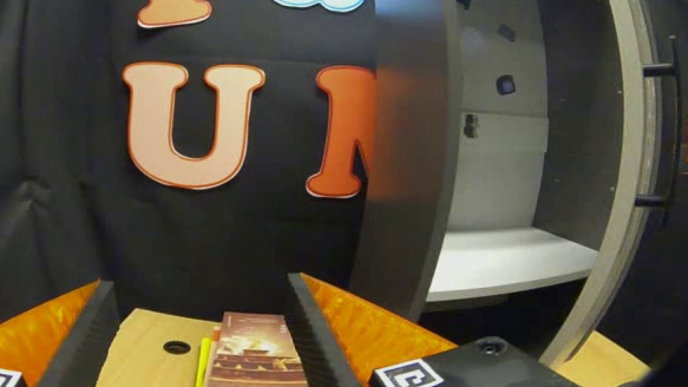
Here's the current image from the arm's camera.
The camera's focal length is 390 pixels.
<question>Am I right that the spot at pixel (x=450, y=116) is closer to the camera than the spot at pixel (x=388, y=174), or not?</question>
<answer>Yep.</answer>
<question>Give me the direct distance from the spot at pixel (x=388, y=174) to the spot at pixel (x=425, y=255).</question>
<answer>Just about 215 mm.</answer>
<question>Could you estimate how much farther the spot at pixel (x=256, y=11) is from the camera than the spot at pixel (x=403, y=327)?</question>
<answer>My estimate is 570 mm.</answer>
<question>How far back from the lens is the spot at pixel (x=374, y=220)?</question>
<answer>I'd estimate 640 mm.</answer>
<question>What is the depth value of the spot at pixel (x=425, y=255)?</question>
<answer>Somewhere near 397 mm.</answer>
